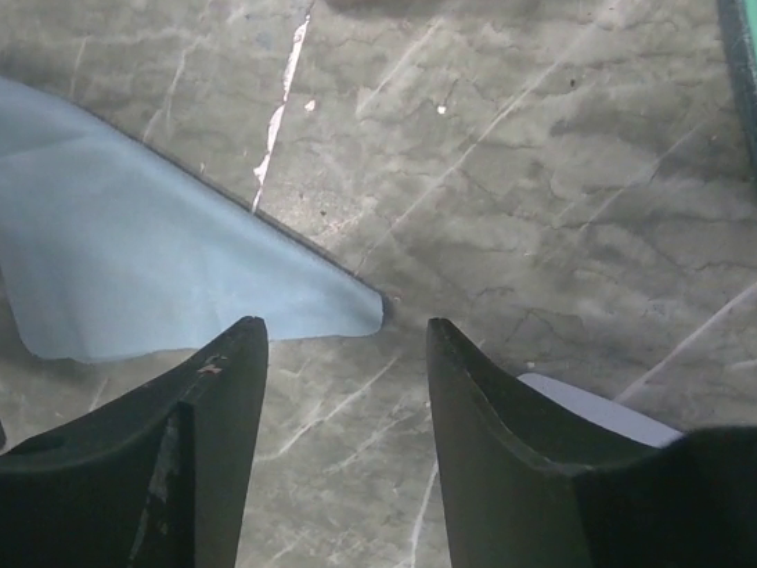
(1) Which way to the light blue cloth at (x=140, y=262) from the tool tip, left or right?
Solution: left
(2) Moving forward 9 centimetres along where it's aimed, does the hand stay short of the light blue cloth at (x=140, y=262)? (yes/no)
Solution: no
